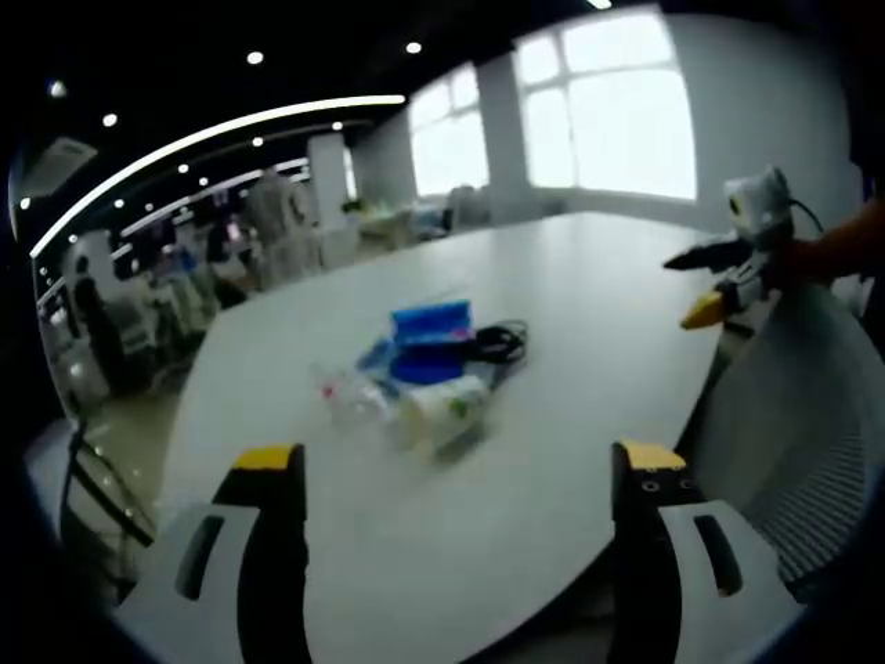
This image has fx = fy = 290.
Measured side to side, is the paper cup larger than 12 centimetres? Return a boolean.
False
